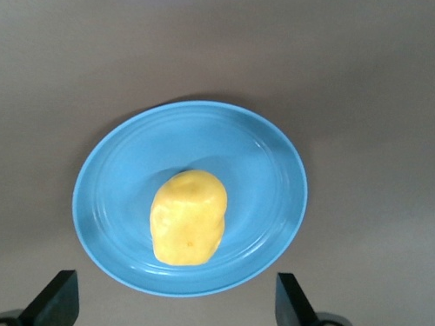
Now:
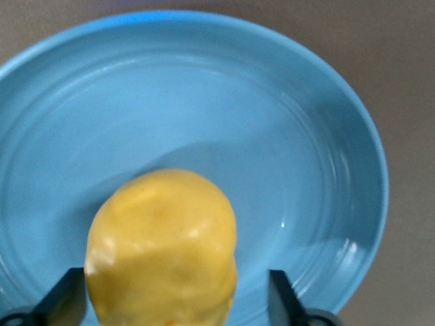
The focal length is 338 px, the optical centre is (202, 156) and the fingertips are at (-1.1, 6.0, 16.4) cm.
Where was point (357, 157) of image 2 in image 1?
[293, 174]
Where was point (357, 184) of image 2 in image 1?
[292, 189]
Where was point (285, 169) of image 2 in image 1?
[256, 175]
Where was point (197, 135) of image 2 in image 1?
[211, 152]
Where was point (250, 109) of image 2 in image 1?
[239, 142]
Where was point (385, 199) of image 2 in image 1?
[305, 199]
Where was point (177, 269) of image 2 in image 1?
[198, 217]
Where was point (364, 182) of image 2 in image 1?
[296, 187]
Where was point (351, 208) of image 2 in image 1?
[289, 201]
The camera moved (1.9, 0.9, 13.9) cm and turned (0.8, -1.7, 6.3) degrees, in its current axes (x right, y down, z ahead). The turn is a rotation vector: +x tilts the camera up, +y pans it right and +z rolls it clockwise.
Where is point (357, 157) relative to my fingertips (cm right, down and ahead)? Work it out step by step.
Match in image 1: (293, 174)
Lens distortion: small
With the camera's turn undone = (293, 174) rotated by (-0.8, 1.7, -6.3) degrees = (306, 168)
Shift in x = 306 − 357 = -51 px
Pixels from centre = 306 − 202 = 104 px
Depth = (focal length × move right − pixels from centre × move ahead) / shift = (338 × 1.9 − 104 × 13.9) / (-51) = (642.2 − 1445.6) / (-51) = -803.4 / (-51) = 15.8 cm
Right of the camera = (x − centre x) × depth / focal length = (357 − 202) × 15.8 / 338 = 7.2 cm
Down from the camera = (y − centre y) × depth / focal length = (157 − 156) × 15.8 / 338 = 0.0 cm
From the fingertips = (right, down, depth) − fingertips = (7.2, 0.0, 15.8) − (-1.1, 6.0, 16.4) = (8.3, -6.0, -0.6) cm
Would the fingertips close on that exact spot? no
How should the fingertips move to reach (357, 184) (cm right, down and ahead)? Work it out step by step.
Match in image 1: (292, 189)
Lens distortion: small
With the camera's turn undone = (292, 189) rotated by (-0.8, 1.7, -6.3) degrees = (306, 183)
Shift in x = 306 − 357 = -51 px
Pixels from centre = 306 − 202 = 104 px
Depth = (focal length × move right − pixels from centre × move ahead) / shift = (338 × 1.9 − 104 × 13.9) / (-51) = (642.2 − 1445.6) / (-51) = -803.4 / (-51) = 15.8 cm
Right of the camera = (x − centre x) × depth / focal length = (357 − 202) × 15.8 / 338 = 7.2 cm
Down from the camera = (y − centre y) × depth / focal length = (184 − 156) × 15.8 / 338 = 1.3 cm
From the fingertips = (right, down, depth) − fingertips = (7.2, 1.3, 15.8) − (-1.1, 6.0, 16.4) = (8.3, -4.7, -0.6) cm
Would the fingertips close on that exact spot? no
